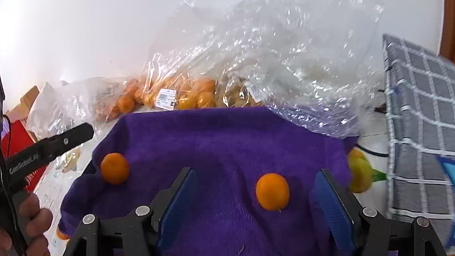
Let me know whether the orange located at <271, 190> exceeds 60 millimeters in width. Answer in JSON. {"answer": false}
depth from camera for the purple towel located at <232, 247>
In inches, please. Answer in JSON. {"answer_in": 6.0}
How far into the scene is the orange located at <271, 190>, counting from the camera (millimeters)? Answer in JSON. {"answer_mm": 167}
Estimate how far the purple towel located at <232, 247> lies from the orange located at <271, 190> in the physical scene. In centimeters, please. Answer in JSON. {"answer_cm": 6.5}
